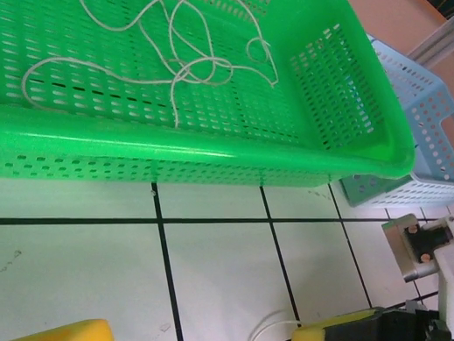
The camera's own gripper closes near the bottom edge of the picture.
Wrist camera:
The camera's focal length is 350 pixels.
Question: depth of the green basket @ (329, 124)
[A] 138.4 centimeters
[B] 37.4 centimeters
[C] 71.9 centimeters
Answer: B

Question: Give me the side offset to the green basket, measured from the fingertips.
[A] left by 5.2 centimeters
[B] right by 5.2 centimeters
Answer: B

